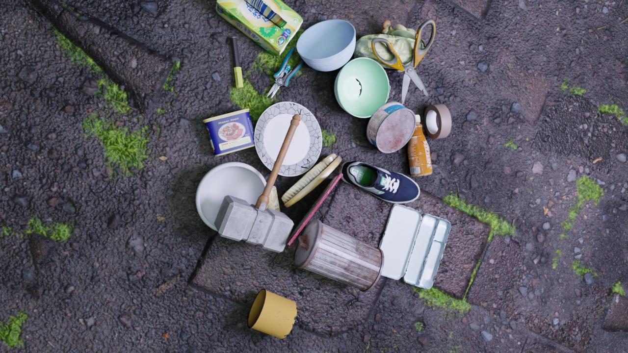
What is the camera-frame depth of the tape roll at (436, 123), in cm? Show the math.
Opposite edges: (437, 104), (437, 138)
Actual span parallel to the image plane ≈ 9.5 cm
Apparent span = 138 − 104 = 34 px
Focal length ≈ 450 px
Distance from the camera = focal length × actual span / apparent span = 450 × 9.5 / 34 = 125.7 cm
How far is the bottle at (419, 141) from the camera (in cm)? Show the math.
Opposite edges: (415, 114), (424, 176)
Actual span parallel to the image plane ≈ 17.0 cm
Apparent span = √((424 − 415)² + (176 − 114)²) = 63 px
Distance from the camera = focal length × actual span / apparent span = 450 × 17.0 / 63 = 121.4 cm
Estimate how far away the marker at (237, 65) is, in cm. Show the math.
Opposite edges: (234, 36), (239, 88)
Actual span parallel to the image plane ≈ 12.9 cm
Apparent span = √((239 − 234)² + (88 − 36)²) = 52 px
Distance from the camera = focal length × actual span / apparent span = 450 × 12.9 / 52 = 111.6 cm
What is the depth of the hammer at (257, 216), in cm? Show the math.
Opposite edges: (295, 114), (257, 245)
Actual span parallel to the image plane ≈ 31.8 cm
Apparent span = √((295 − 257)² + (245 − 114)²) = 136 px
Distance from the camera = focal length × actual span / apparent span = 450 × 31.8 / 136 = 105.2 cm
